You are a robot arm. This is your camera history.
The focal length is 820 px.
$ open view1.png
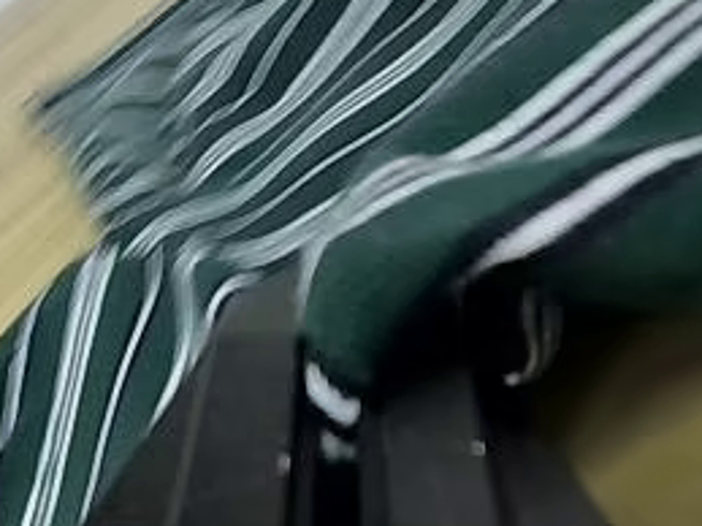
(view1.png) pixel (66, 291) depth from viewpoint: 8 inches
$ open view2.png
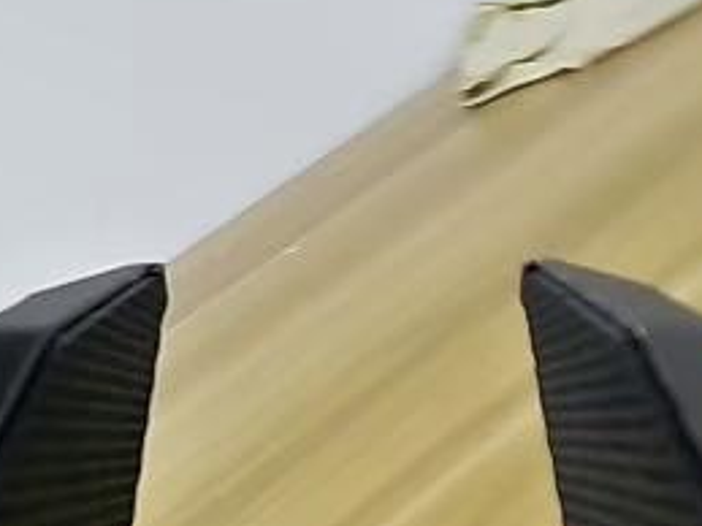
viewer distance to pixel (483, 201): 18 inches
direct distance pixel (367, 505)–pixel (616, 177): 8 inches
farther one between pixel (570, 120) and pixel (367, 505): Pixel (570, 120)
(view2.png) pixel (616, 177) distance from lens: 16 inches
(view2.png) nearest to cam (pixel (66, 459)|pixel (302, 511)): Pixel (66, 459)
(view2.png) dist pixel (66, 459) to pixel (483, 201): 15 inches
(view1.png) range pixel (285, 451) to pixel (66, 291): 6 inches
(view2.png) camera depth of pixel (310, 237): 21 inches
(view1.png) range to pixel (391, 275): 3 inches
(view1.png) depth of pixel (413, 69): 8 inches
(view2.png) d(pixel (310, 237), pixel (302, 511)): 10 inches
